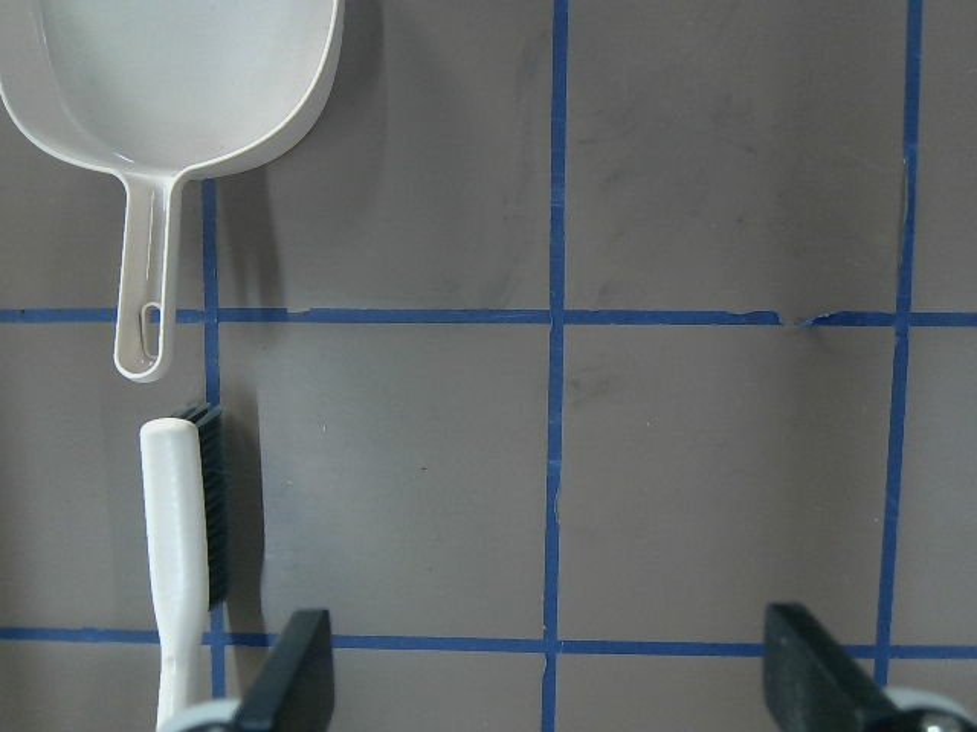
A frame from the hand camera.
the handle located at (150, 240) distance from fingertips: 38 cm
